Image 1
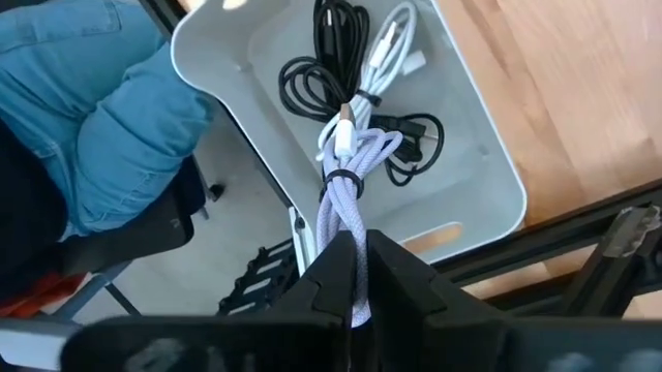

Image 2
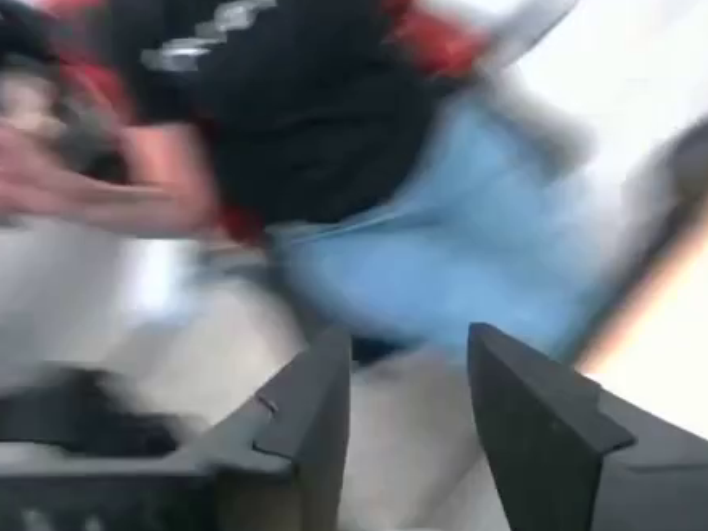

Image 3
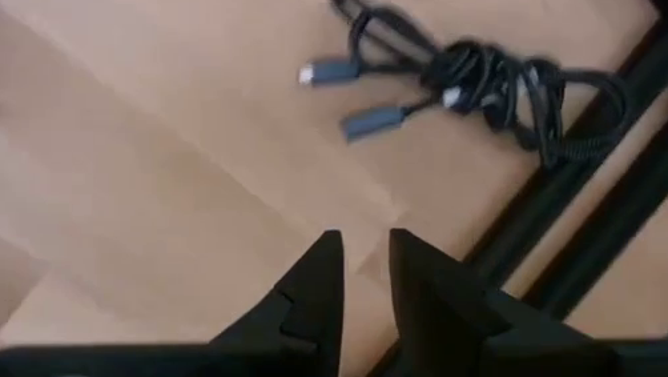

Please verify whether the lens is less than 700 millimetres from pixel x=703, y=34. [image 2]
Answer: no
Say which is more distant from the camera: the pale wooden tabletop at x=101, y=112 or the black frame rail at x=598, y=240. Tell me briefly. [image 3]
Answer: the black frame rail
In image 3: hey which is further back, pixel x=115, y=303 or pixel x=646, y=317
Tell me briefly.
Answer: Pixel x=646, y=317 is further away.
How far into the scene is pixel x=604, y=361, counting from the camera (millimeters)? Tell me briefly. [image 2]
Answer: Roughly 355 millimetres.
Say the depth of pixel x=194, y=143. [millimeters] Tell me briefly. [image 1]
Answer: I'd say 544 millimetres.
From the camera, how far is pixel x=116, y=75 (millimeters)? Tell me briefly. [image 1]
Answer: Roughly 533 millimetres.
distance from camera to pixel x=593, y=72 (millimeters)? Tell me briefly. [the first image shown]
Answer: About 217 millimetres from the camera.
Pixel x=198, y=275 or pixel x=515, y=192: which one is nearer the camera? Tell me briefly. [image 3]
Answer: Pixel x=198, y=275 sits closer.
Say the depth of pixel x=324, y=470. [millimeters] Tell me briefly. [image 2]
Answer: Depth: 72 millimetres.
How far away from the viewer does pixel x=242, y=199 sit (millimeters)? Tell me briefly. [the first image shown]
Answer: 1180 millimetres or so.
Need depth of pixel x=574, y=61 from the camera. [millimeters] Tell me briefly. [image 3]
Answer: Estimated at 267 millimetres.
